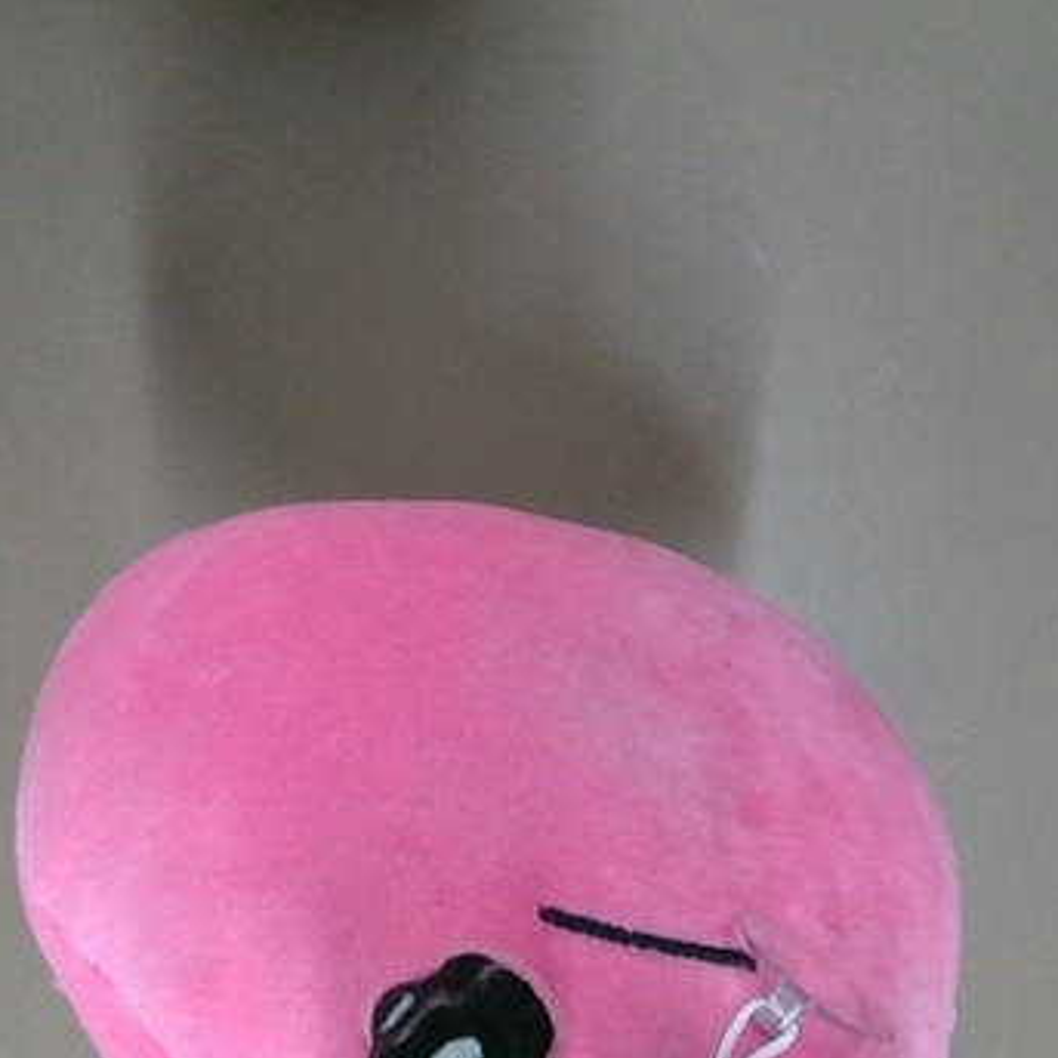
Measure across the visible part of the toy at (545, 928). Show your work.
Actual size ≈ 19.2 cm
Endpoints: (87, 1027), (949, 842)
Size in the image = sqrt((949 - 87)^2 + (1027 - 842)^2) = 882 px
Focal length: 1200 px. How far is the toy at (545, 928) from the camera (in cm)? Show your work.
Distance from the camera = focal length * actual size / size in the image = 1200 * 19.2 / 882 = 26.1 cm
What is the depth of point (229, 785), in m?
0.248
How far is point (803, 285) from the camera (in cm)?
39.5
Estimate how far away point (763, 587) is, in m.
0.432
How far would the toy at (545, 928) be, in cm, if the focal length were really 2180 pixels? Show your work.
Distance from the camera = focal length * actual size / size in the image = 2180 * 19.2 / 882 = 47.5 cm
